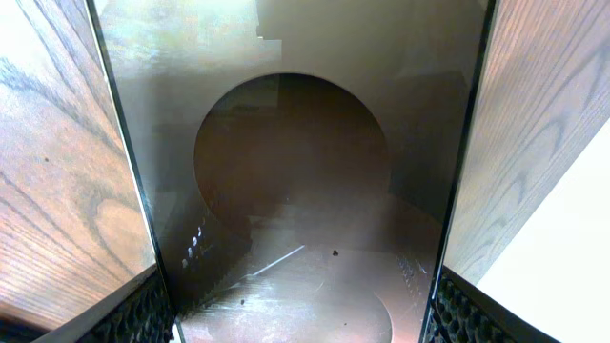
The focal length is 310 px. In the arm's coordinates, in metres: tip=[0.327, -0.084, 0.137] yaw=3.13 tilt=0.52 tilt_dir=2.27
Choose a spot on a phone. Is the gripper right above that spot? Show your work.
Phone: at (305, 191)
Spot straight below the gripper: (304, 281)
Offset right in the image: about 0.004 m
Offset up in the image: about 0.033 m
Image right, in the arm's axes = (cos(yaw), sin(yaw)) = (cos(3.13), sin(3.13)) = (-1.000, 0.012)
Image up, in the arm's axes = (-sin(yaw), cos(yaw)) = (-0.012, -1.000)
Move = offset right * image right + offset up * image up = 0.004 * (-1.000, 0.012) + 0.033 * (-0.012, -1.000) = (-0.004, -0.033) m
New position = tip + move = (0.327, -0.084) + (-0.004, -0.033) = (0.323, -0.117) m
Distance to move = sqrt((-0.004)^2 + (-0.033)^2) = 0.033 m
Lined up (within 0.02 m)? 0.033 >= 0.02, so no
